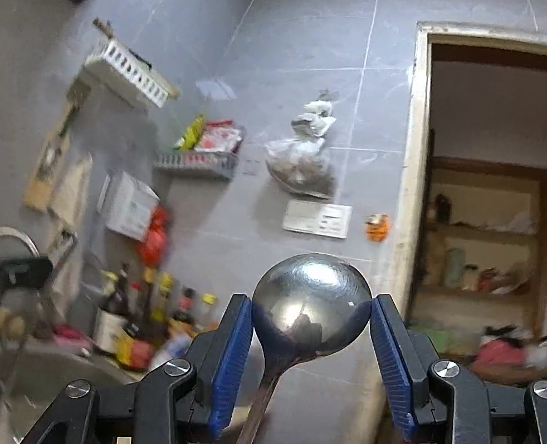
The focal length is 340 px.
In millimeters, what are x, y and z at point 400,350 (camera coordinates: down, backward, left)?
(35, -83, -34)

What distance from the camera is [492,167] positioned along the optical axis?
1.847 m

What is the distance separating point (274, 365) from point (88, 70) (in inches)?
37.26

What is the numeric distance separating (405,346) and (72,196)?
888 millimetres

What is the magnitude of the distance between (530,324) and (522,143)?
116.0 centimetres

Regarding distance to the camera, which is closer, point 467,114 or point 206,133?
point 206,133

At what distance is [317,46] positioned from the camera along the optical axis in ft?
3.565

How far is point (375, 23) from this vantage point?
40.24 inches

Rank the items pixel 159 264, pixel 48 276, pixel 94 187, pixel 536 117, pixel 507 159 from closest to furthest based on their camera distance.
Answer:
pixel 48 276
pixel 94 187
pixel 159 264
pixel 536 117
pixel 507 159

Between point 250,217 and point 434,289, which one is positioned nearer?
point 250,217

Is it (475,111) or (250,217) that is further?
(475,111)

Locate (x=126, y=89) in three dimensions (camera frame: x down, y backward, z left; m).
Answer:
(-0.359, -0.833, 0.411)

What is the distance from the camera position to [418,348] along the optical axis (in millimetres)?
83

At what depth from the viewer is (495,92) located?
1.542 meters

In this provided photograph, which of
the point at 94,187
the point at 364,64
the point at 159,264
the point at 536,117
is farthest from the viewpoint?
the point at 536,117

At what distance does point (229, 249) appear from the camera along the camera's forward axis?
97.6cm

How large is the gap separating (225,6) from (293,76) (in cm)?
50.2

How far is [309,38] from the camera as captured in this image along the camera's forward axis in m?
1.115

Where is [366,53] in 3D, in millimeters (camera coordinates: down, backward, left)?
(-554, -995, -294)

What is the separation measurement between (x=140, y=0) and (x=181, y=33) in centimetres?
21.9

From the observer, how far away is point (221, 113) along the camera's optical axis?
1.166 metres

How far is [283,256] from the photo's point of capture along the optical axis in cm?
89.8

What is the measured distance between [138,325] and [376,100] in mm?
894
